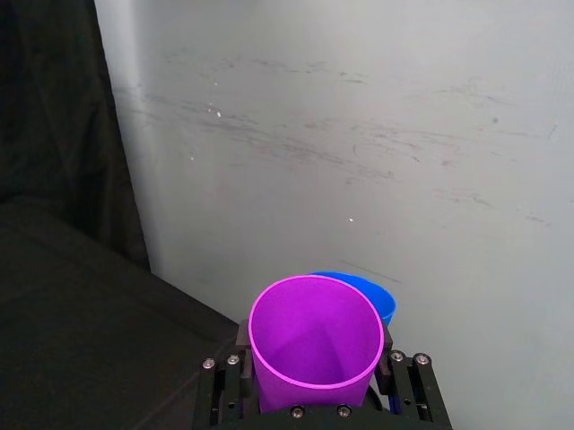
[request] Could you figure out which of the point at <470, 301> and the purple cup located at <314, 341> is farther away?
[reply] The point at <470, 301>
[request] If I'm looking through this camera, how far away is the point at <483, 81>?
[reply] 46.3 centimeters
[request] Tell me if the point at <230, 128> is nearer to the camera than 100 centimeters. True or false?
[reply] True
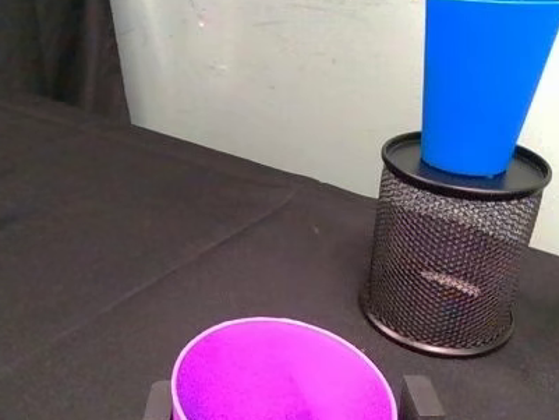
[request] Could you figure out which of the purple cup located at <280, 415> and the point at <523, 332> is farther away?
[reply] The point at <523, 332>
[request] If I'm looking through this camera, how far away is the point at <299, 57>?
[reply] 81.2 centimeters
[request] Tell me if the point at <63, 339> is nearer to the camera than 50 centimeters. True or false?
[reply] True
